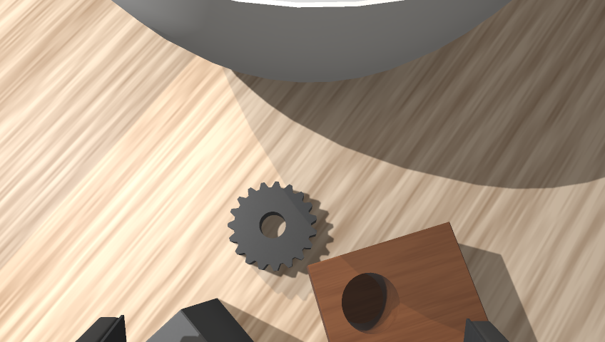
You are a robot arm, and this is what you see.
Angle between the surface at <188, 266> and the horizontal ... 0 degrees
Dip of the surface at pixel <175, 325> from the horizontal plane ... 0 degrees
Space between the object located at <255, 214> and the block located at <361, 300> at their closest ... 0.4 cm
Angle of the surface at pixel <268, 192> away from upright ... 90 degrees
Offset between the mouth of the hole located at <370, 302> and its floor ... 3.3 cm
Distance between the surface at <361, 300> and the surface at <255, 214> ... 6.8 cm
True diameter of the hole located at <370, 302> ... 2.4 cm
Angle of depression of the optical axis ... 75 degrees
